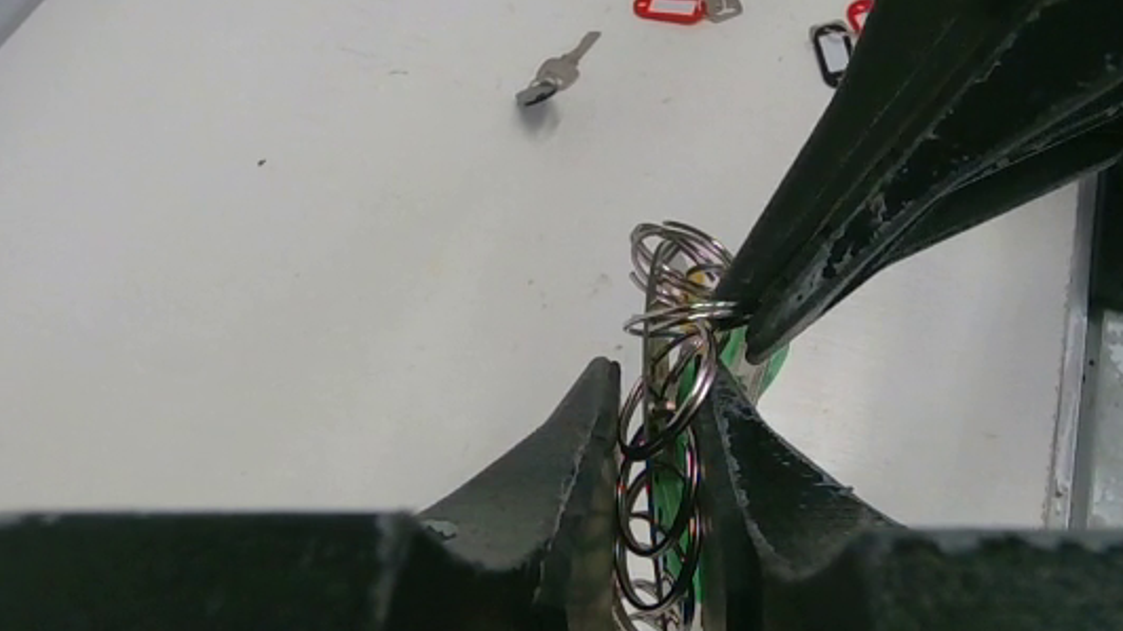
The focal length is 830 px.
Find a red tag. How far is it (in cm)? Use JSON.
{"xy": [670, 7], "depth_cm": 53.8}
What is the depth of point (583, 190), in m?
0.474
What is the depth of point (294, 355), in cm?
43.5
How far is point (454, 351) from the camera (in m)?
0.430
